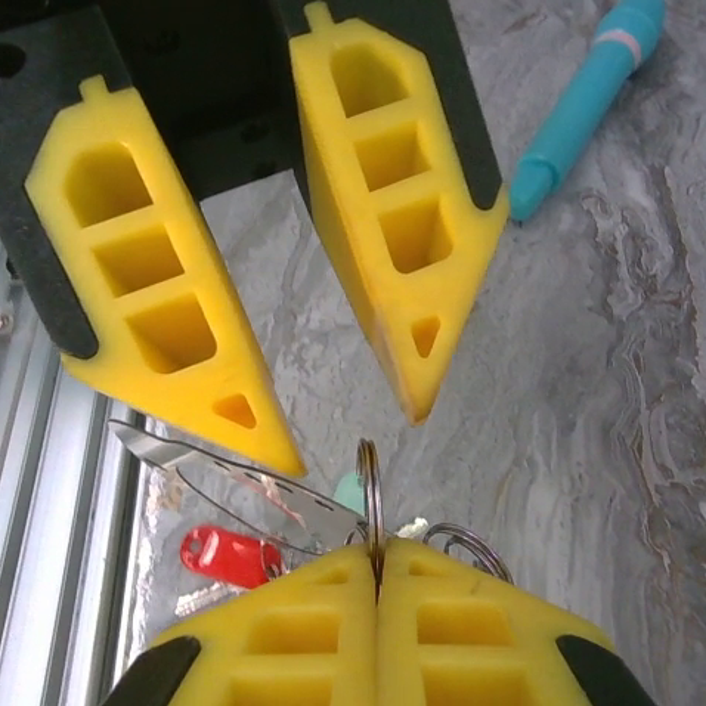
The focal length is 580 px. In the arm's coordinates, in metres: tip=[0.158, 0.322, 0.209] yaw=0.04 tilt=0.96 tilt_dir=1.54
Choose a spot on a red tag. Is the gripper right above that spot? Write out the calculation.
Red tag: pixel (223, 554)
Where the gripper would land: (340, 643)
Error right in the picture ≈ -0.055 m
Error up in the picture ≈ 0.037 m
Picture right, in the arm's axes = (cos(yaw), sin(yaw)) = (cos(0.04), sin(0.04)) = (0.999, 0.040)
Picture up, in the arm's axes = (-sin(yaw), cos(yaw)) = (-0.040, 0.999)
Move = error right × picture right + error up × picture up = -0.055 × (0.999, 0.040) + 0.037 × (-0.040, 0.999) = (-0.056, 0.035) m
Target = tip + move = (0.158, 0.322) + (-0.056, 0.035) = (0.102, 0.357) m
Distance to move = √((-0.056)² + 0.035²) = 0.066 m
Lined up (within 0.02 m)? 0.066 ≥ 0.02, so no
